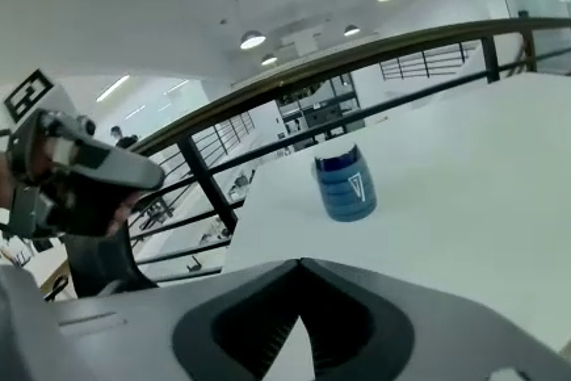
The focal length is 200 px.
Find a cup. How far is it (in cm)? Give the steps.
Location: (344, 184)
Opposite edges: (319, 187), (370, 172)
Size in pixels = √((370 - 319)² + (187 - 172)²) = 53 px
True size ≈ 6.6 cm
Distance = focal length × true size / size in pixels = 200 × 6.6 / 53 = 24.9 cm
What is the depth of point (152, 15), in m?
2.21
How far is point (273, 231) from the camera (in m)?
0.30
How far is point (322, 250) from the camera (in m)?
0.23
